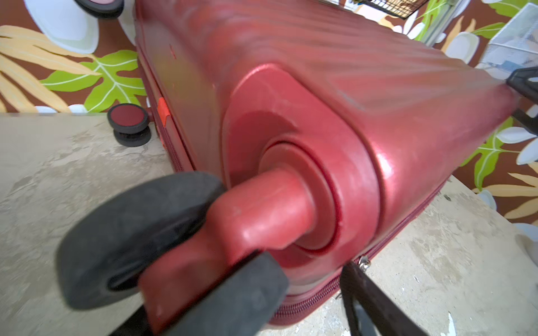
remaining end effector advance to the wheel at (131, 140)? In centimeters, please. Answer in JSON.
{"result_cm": 25}
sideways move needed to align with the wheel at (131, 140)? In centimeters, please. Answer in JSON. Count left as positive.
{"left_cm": 24}
